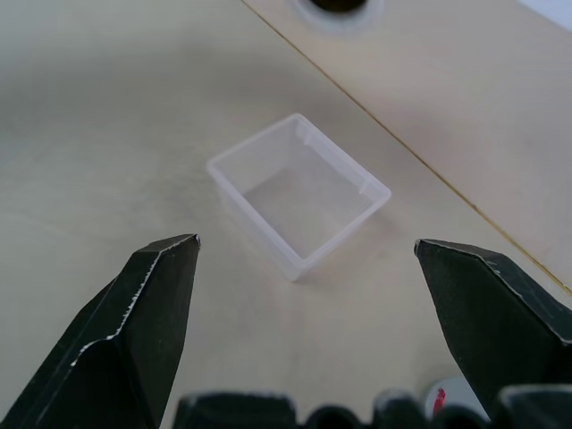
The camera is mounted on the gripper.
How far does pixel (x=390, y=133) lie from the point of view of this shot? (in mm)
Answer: It's about 327 millimeters away.
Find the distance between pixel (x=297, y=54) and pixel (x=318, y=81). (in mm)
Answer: About 46 millimeters.
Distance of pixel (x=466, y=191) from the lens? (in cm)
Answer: Depth: 29.8 centimeters.
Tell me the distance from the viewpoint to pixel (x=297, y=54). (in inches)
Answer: Pixel (x=297, y=54) sits about 14.6 inches away.
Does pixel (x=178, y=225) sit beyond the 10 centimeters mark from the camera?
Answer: yes
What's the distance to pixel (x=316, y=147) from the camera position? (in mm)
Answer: Looks like 243 millimeters.
